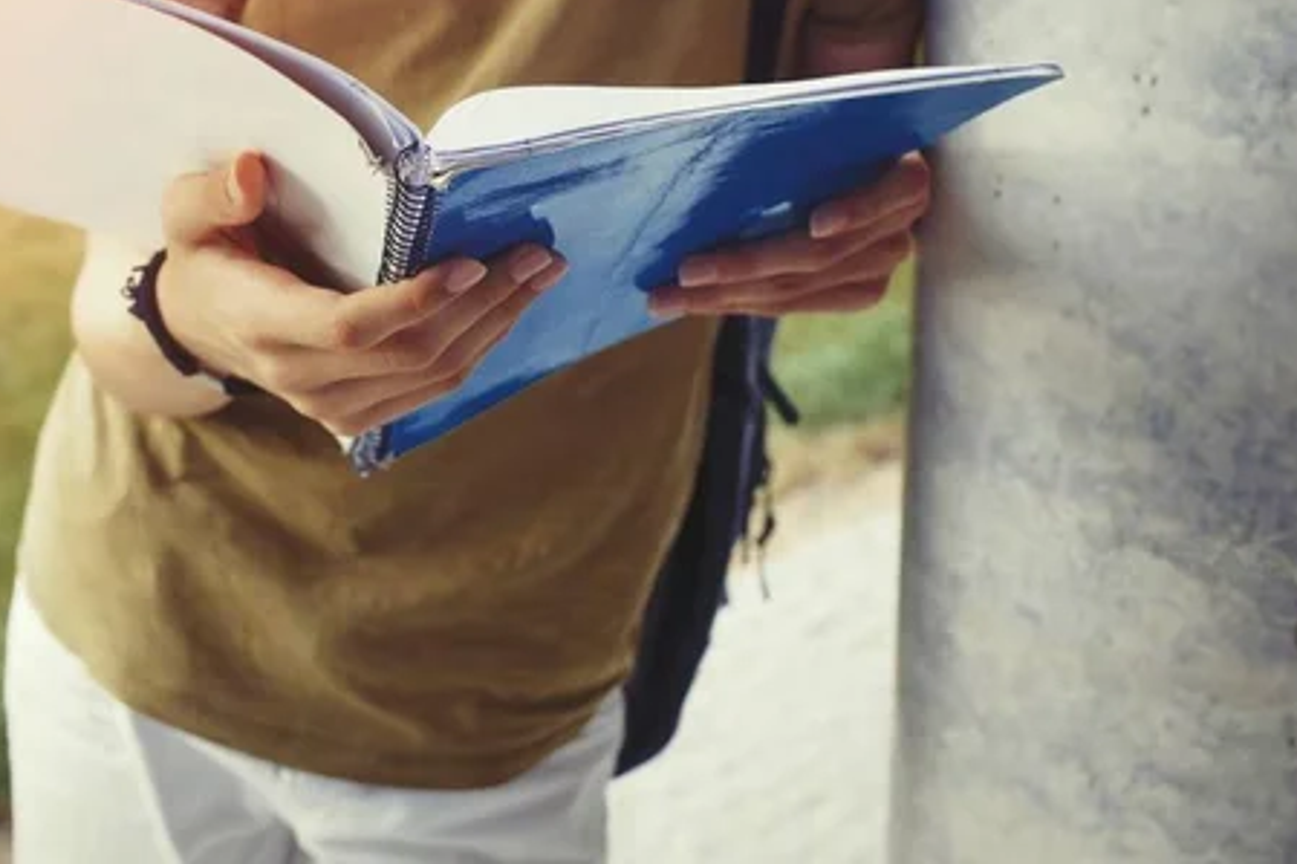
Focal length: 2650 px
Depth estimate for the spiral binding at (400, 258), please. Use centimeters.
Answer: Looks like 84.3 cm.
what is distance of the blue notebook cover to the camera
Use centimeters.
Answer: It's about 92.3 cm away.
